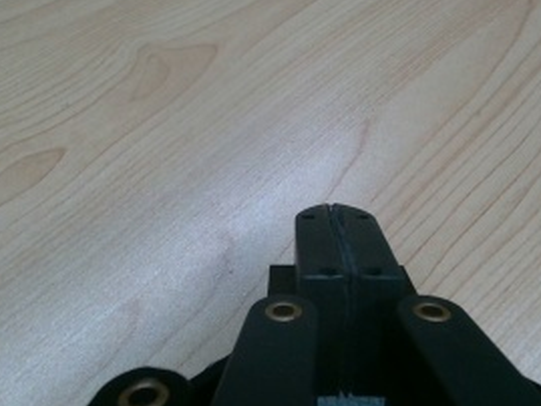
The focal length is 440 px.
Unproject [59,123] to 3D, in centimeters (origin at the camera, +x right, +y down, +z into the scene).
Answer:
(-7.0, -2.6, 14.7)

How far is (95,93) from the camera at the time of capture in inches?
6.03

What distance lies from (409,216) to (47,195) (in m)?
0.113

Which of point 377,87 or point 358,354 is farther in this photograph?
point 377,87

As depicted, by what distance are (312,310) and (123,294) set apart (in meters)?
0.071

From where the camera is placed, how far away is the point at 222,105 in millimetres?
154

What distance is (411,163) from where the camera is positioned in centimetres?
14.8

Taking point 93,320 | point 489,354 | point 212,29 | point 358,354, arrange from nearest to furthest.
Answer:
point 489,354
point 358,354
point 93,320
point 212,29

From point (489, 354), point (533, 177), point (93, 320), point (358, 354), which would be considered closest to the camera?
point (489, 354)

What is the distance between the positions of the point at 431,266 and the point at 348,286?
63 millimetres

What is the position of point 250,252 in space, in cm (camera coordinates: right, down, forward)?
(-0.6, 1.5, 13.1)

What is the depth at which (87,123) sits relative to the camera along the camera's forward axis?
14.7 centimetres

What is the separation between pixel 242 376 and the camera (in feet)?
0.190

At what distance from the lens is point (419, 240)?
13.5cm

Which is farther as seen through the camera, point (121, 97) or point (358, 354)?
point (121, 97)

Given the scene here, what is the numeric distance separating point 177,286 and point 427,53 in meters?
0.129

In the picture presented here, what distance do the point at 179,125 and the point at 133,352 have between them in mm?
74

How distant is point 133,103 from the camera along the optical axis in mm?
152

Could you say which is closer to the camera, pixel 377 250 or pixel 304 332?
pixel 304 332

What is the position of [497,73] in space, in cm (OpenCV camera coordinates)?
(8.9, -5.1, 16.8)

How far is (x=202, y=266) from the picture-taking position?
128 millimetres

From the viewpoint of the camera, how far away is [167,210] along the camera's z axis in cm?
13.6

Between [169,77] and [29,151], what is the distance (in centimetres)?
5.3
